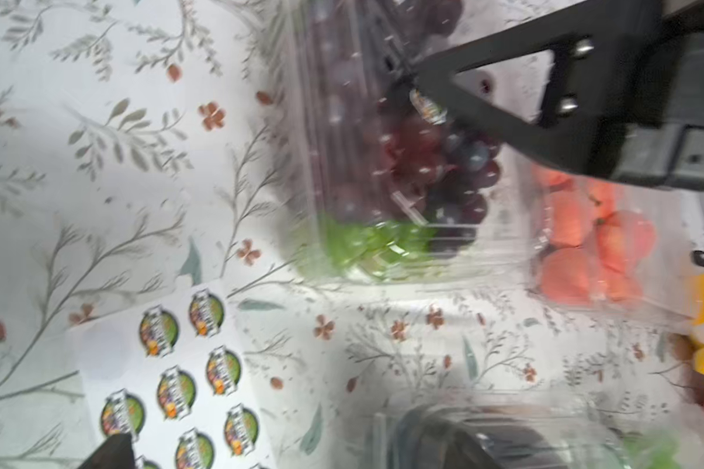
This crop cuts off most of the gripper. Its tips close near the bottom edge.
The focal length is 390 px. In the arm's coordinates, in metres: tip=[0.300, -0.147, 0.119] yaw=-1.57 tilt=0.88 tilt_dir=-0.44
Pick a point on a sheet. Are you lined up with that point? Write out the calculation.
Sheet: pixel (190, 417)
Where the gripper would land if lowered vertically: (193, 406)
Gap right in the image ≈ -0.001 m
Gap up in the image ≈ -0.005 m
Image right, in the arm's axes = (cos(yaw), sin(yaw)) = (cos(-1.57), sin(-1.57)) = (0.001, -1.000)
Image up, in the arm's axes = (-sin(yaw), cos(yaw)) = (1.000, 0.001)
Move = gap right · image right + gap up · image up = -0.001 · (0.001, -1.000) + (-0.005) · (1.000, 0.001) = (-0.005, 0.001) m
New position = tip + move = (0.300, -0.147) + (-0.005, 0.001) = (0.295, -0.146) m
Length of the move = √((-0.005)² + 0.001²) = 0.005 m
Lined up (within 0.02 m)? 0.005 < 0.02, so yes
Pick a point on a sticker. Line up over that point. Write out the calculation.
Sticker: pixel (428, 105)
Where the gripper would land if lowered vertically: (193, 406)
Gap right in the image ≈ 0.088 m
Gap up in the image ≈ 0.134 m
Image right, in the arm's axes = (cos(yaw), sin(yaw)) = (cos(-1.57), sin(-1.57)) = (0.001, -1.000)
Image up, in the arm's axes = (-sin(yaw), cos(yaw)) = (1.000, 0.001)
Move = gap right · image right + gap up · image up = 0.088 · (0.001, -1.000) + 0.134 · (1.000, 0.001) = (0.134, -0.088) m
New position = tip + move = (0.300, -0.147) + (0.134, -0.088) = (0.434, -0.235) m
Length of the move = √(0.134² + (-0.088)²) = 0.160 m
Lined up before the move (within 0.02 m)? 0.160 ≥ 0.02, so no
